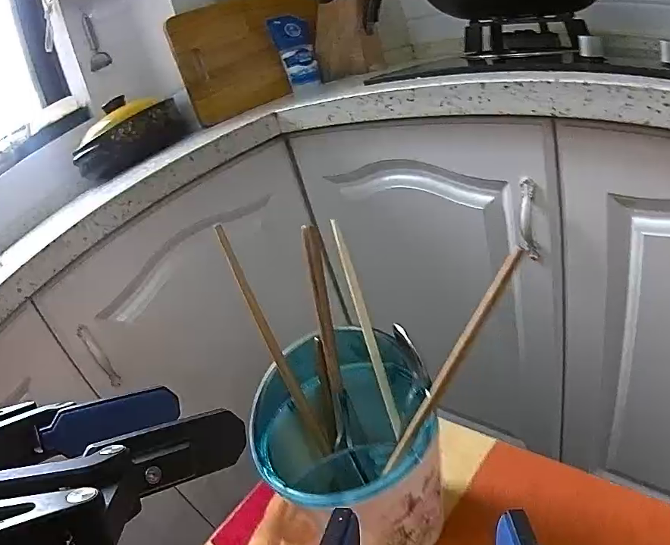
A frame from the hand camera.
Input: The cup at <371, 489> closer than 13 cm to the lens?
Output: No.
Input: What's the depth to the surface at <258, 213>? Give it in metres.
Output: 0.770 m.
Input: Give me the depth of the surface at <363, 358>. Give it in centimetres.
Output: 32.2 cm.
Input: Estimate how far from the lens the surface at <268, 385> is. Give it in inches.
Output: 12.2 in.
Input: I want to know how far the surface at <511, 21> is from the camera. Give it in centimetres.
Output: 64.1 cm.
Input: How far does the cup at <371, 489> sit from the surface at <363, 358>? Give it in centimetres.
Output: 10.7 cm.
